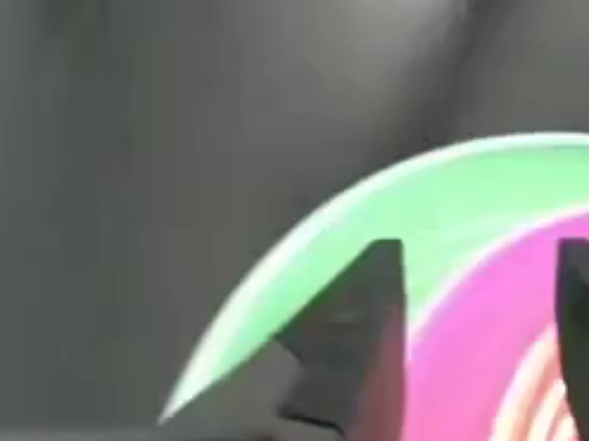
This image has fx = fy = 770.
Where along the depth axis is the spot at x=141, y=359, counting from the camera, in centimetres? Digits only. 23.8
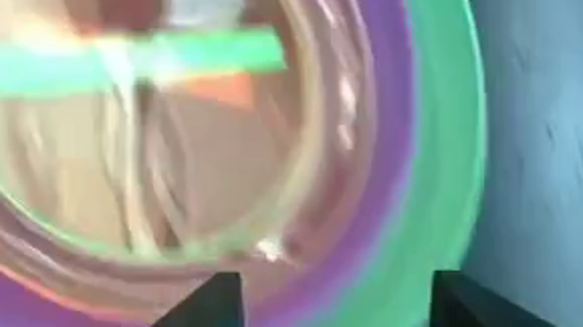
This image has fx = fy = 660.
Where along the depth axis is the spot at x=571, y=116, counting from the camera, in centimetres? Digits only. 39.4
